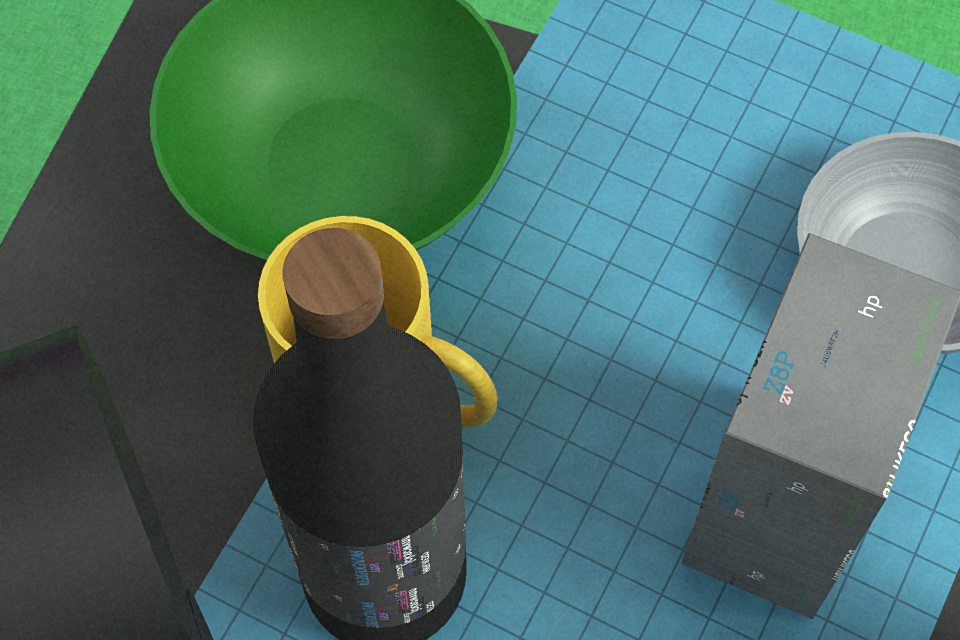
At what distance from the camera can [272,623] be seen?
784mm

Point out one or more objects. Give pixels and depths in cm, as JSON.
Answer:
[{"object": "bottle", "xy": [363, 451], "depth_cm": 59.0}, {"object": "bowl", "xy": [332, 116], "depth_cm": 89.8}]

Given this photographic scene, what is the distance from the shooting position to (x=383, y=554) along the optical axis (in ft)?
2.143

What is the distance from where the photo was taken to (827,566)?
2.363 feet

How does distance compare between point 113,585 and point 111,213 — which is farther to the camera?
point 111,213

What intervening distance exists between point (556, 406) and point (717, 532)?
0.397 feet

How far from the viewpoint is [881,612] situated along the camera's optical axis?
78.5 centimetres

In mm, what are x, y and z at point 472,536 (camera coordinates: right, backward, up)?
(-4, -801, -101)

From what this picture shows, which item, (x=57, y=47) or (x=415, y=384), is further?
(x=57, y=47)

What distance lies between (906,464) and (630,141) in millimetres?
219

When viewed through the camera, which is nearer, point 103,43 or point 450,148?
point 450,148

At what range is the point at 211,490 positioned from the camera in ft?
2.666

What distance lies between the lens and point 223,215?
0.846 meters

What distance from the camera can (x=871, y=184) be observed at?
86.7 centimetres

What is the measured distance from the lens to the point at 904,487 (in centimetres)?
81.1

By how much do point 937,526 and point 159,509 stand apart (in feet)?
1.197

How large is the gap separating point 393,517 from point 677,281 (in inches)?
11.29

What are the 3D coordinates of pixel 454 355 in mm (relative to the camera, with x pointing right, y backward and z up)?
(-11, -738, -15)
